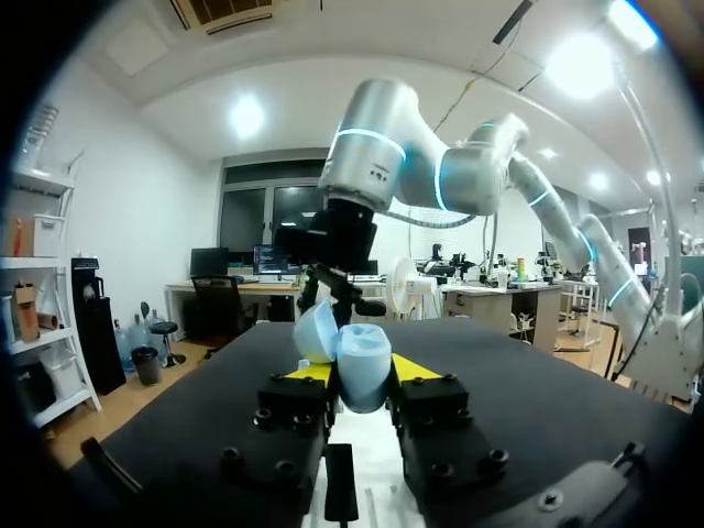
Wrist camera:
Q1. Between point (198,207) and point (394,163), which is at greater depth?
A1. point (198,207)

Q2. How far off is point (263,156) from whoever took this picture in m? Just the number.
A2. 2.62

Q3. whats closer to the camera point (512,292) or point (451,366)
A3. point (451,366)

Q4. Less than 1 meter from the camera: is that where point (307,128) is? True or false?
A4. false

Q5. How much distance separates the camera from point (404,312) in m? Just the number.
A5. 1.26

